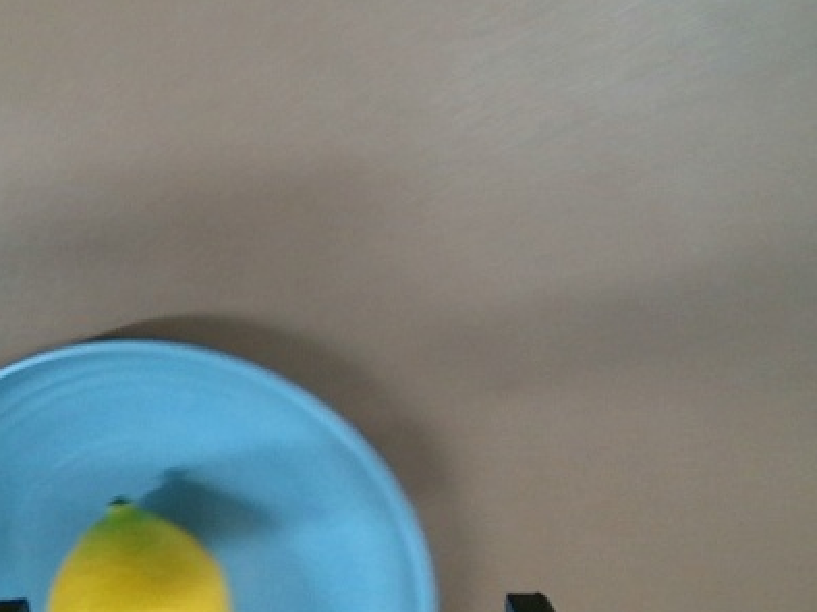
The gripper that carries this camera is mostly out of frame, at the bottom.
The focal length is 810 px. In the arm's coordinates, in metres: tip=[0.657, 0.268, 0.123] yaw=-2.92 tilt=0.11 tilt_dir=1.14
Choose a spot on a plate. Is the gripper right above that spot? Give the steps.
Plate: pixel (320, 501)
Where the gripper would land: (310, 426)
Error right in the picture: about 0.003 m
Error up in the picture: about -0.029 m
Picture right, in the arm's axes = (cos(yaw), sin(yaw)) = (cos(-2.92), sin(-2.92)) = (-0.976, -0.220)
Picture up, in the arm's axes = (-sin(yaw), cos(yaw)) = (0.220, -0.976)
Move = error right * picture right + error up * picture up = 0.003 * (-0.976, -0.220) + (-0.029) * (0.220, -0.976) = (-0.009, 0.028) m
Goal = tip + move = (0.657, 0.268) + (-0.009, 0.028) = (0.648, 0.296) m
Distance to move = sqrt((-0.009)^2 + 0.028^2) = 0.029 m
Lined up (within 0.02 m)? 0.029 >= 0.02, so no
